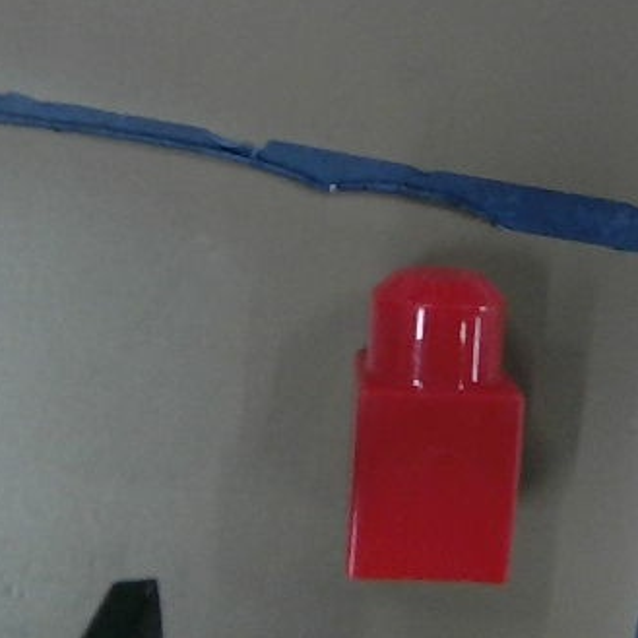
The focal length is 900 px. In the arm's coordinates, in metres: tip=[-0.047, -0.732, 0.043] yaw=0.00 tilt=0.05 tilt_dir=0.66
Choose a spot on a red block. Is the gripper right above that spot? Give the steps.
Red block: at (441, 412)
Where the gripper would land: (427, 580)
Error right in the picture ~ 0.003 m
Error up in the picture ~ 0.032 m
Picture right, in the arm's axes = (cos(yaw), sin(yaw)) = (cos(0.00), sin(0.00)) = (1.000, 0.000)
Picture up, in the arm's axes = (-sin(yaw), cos(yaw)) = (0.000, 1.000)
Move = error right * picture right + error up * picture up = 0.003 * (1.000, 0.000) + 0.032 * (0.000, 1.000) = (0.003, 0.032) m
New position = tip + move = (-0.047, -0.732) + (0.003, 0.032) = (-0.044, -0.700) m
Length of the move = sqrt(0.003**2 + 0.032**2) = 0.032 m
Lined up (within 0.02 m)? 0.032 >= 0.02, so no
